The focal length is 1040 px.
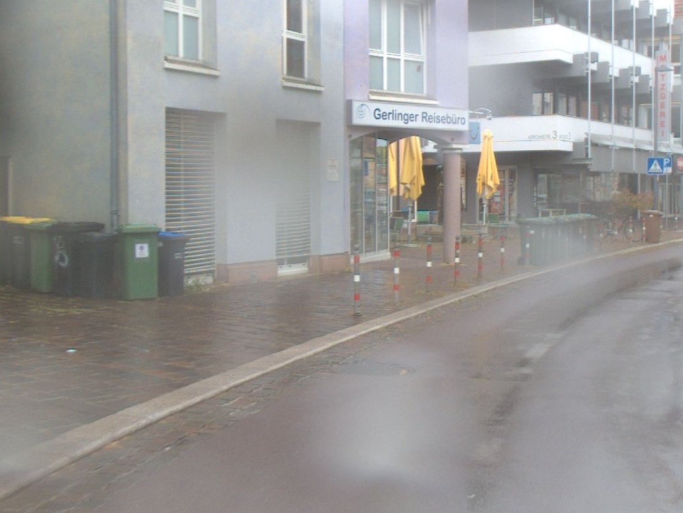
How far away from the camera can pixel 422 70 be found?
23284mm

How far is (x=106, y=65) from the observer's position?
16030 mm

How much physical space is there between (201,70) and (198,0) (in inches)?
52.1

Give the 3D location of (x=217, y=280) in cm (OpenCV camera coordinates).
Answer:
(-213, 39, 1806)

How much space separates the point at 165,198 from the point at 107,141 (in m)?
1.21

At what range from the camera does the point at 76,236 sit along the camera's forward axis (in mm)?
15627

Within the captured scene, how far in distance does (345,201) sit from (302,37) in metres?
3.26

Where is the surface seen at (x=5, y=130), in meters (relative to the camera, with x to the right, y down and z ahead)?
(-5.73, -2.05, 17.89)

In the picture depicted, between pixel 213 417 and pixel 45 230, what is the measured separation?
9.36 m

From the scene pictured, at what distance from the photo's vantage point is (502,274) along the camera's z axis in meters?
21.4

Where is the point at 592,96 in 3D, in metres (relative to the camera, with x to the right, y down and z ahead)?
(12.38, -7.51, 50.41)

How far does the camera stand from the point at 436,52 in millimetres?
23119

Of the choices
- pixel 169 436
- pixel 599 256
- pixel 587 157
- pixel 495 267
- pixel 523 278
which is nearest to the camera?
pixel 169 436

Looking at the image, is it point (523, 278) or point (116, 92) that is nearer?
point (116, 92)

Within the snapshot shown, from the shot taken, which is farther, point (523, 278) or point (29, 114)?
point (523, 278)

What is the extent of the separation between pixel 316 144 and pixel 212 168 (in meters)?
3.16

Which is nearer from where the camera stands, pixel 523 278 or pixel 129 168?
pixel 129 168

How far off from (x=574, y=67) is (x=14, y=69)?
30037 mm

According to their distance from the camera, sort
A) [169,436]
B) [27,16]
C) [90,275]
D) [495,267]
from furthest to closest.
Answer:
[495,267], [27,16], [90,275], [169,436]

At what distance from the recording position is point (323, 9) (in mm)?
20149

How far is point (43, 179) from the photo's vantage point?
1720cm

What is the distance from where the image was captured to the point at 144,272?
15.2 meters

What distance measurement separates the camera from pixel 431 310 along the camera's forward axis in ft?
48.9
